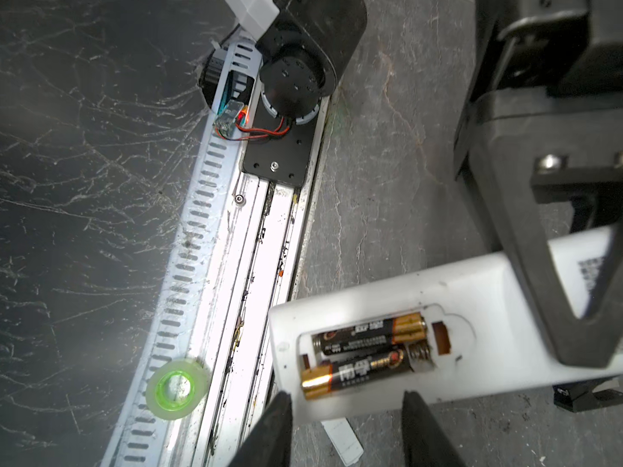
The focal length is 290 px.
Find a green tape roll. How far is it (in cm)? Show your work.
Position in the image: (180, 381)
Edge pixels: (155, 372), (197, 405)
Size in the image = √((197 − 155)² + (405 − 372)²) = 53 px
True size ≈ 5.0 cm
Distance = focal length × true size ÷ size in the image = 290 × 5.0 ÷ 53 = 27.4 cm
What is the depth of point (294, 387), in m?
0.116
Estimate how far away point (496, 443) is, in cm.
37.5
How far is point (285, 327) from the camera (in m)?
0.121
